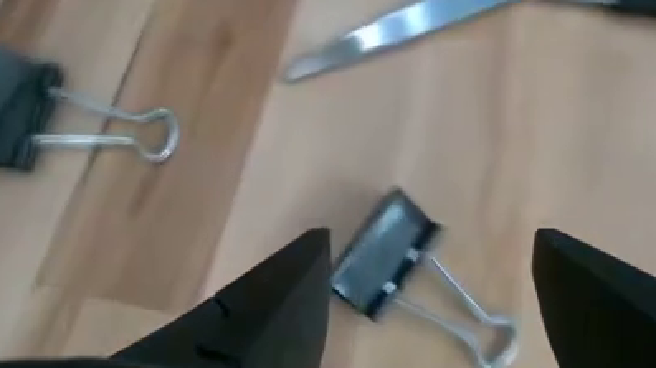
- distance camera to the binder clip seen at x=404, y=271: 15.0 centimetres
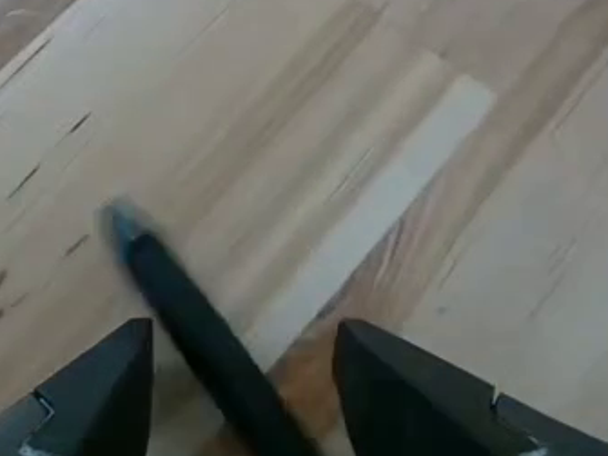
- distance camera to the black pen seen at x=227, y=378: 10.8 centimetres
